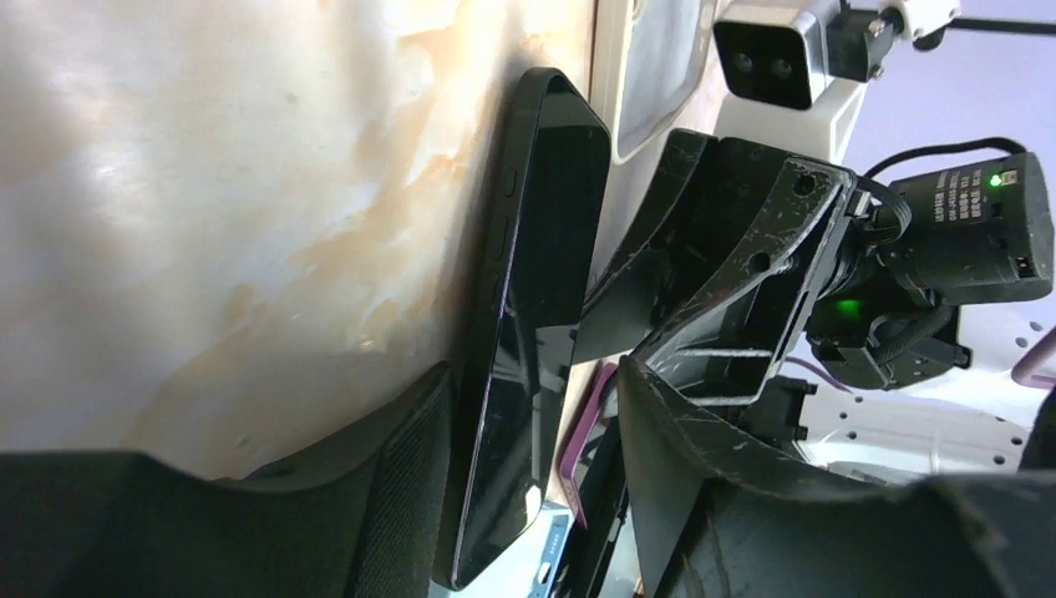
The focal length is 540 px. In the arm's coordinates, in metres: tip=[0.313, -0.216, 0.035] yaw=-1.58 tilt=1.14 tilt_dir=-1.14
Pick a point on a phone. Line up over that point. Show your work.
Phone: at (556, 152)
Where the gripper would land: (510, 361)
Gap right in the picture ≈ 0.025 m
Gap up in the picture ≈ 0.053 m
Picture right, in the arm's axes = (cos(yaw), sin(yaw)) = (cos(-1.58), sin(-1.58)) = (-0.009, -1.000)
Picture up, in the arm's axes = (-sin(yaw), cos(yaw)) = (1.000, -0.009)
Move = gap right · picture right + gap up · picture up = 0.025 · (-0.009, -1.000) + 0.053 · (1.000, -0.009) = (0.053, -0.025) m
Target = tip + move = (0.313, -0.216) + (0.053, -0.025) = (0.366, -0.241) m
Distance to move = √(0.053² + (-0.025)²) = 0.059 m
Lined up before moving (within 0.02 m)? 0.059 ≥ 0.02, so no
